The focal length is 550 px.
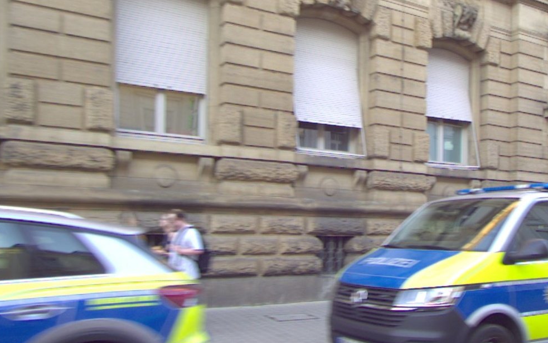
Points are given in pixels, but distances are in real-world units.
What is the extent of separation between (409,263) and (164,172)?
20.6ft

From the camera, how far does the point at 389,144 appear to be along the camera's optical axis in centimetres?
1231

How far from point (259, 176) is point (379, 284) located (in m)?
6.12

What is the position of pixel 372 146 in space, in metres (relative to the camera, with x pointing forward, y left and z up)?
(12.05, -2.18, 0.54)

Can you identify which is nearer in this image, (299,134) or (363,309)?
(363,309)

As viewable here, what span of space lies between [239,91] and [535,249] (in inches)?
279

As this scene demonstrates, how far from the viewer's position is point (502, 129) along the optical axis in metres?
13.9

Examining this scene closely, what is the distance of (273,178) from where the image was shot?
11.0 metres

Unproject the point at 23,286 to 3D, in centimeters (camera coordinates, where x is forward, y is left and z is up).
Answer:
(334, 146, -65)

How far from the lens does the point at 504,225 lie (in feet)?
16.3

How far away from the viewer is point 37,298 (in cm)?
332

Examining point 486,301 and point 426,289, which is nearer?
point 486,301

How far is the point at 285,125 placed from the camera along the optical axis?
36.5 feet

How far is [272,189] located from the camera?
10.9m

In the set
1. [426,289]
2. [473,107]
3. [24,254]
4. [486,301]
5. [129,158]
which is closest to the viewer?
[24,254]

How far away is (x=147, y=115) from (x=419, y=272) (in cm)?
716

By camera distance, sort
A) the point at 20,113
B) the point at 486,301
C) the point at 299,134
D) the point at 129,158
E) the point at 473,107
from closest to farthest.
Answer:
the point at 486,301 → the point at 20,113 → the point at 129,158 → the point at 299,134 → the point at 473,107

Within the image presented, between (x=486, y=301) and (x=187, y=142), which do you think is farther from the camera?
(x=187, y=142)

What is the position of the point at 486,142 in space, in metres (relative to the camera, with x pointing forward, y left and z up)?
(13.61, -5.42, 0.73)

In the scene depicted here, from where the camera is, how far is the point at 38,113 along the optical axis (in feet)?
30.4

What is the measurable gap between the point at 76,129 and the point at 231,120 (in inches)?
106

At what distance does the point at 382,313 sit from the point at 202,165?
20.6 feet

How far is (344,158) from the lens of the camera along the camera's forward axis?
11.8 metres
